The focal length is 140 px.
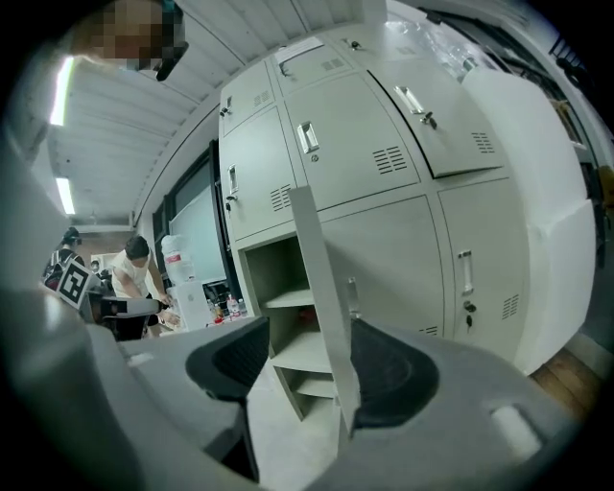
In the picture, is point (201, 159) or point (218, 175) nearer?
point (218, 175)

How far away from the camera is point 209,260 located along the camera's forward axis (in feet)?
5.567

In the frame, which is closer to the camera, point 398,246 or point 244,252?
point 398,246

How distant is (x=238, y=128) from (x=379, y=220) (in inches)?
24.27

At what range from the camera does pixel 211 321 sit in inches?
46.48

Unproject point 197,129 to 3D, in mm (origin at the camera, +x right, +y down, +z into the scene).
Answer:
(-1395, -1455, 1256)

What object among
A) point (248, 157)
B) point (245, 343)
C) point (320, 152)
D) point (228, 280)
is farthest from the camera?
point (228, 280)

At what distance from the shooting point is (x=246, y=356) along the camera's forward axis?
0.208 ft

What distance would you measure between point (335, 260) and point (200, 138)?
2342mm

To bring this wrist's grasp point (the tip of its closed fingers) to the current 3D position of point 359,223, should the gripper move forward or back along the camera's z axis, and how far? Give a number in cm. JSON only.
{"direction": "forward", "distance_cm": 22.0}

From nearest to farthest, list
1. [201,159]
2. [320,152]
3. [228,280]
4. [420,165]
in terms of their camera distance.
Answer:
[420,165] < [320,152] < [228,280] < [201,159]

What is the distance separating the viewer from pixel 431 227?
0.879 ft

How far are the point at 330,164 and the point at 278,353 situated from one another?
0.657 meters

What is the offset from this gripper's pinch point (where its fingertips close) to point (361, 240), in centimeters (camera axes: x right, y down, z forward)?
(13.1, -6.5, 22.1)

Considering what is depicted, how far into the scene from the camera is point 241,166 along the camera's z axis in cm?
44.4

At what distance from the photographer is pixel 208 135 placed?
141.5cm

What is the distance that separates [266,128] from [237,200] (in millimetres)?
267

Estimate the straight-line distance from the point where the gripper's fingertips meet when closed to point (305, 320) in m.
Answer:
0.737

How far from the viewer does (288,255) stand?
767 millimetres

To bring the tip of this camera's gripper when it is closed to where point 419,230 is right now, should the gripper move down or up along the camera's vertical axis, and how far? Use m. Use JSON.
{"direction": "up", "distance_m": 0.087}

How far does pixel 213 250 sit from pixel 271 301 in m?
1.569

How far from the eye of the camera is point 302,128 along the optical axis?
35.9 centimetres

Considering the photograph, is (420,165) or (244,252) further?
(244,252)

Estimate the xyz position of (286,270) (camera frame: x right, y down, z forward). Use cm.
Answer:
(-10.8, 12.6, 70.6)

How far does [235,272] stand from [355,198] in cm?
154.3

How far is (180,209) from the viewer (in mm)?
2076

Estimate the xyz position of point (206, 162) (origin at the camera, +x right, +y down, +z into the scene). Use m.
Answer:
(-1.529, -1.253, 1.745)
